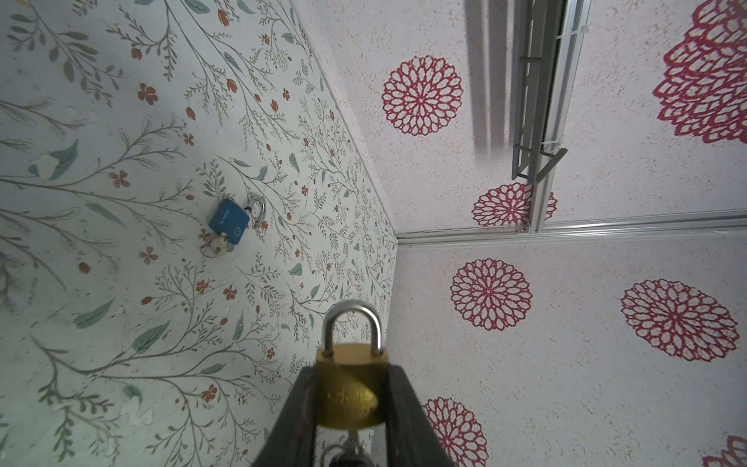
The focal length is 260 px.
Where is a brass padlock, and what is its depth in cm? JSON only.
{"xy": [351, 365], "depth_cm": 8.2}
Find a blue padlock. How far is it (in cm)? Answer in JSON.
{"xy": [232, 219], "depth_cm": 29.3}
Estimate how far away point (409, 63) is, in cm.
52.4
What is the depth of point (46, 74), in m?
0.180
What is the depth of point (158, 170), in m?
0.241
